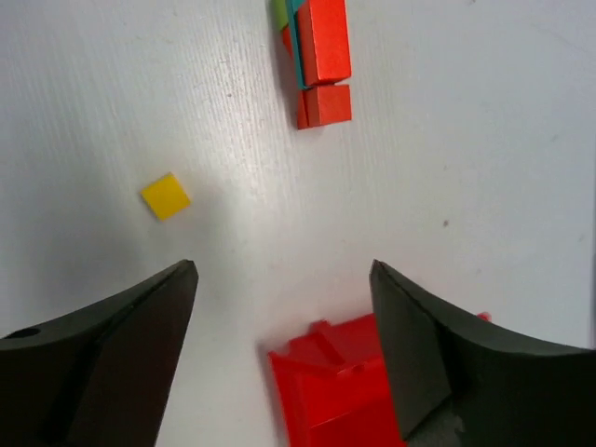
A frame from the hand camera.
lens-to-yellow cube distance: 0.25 m.
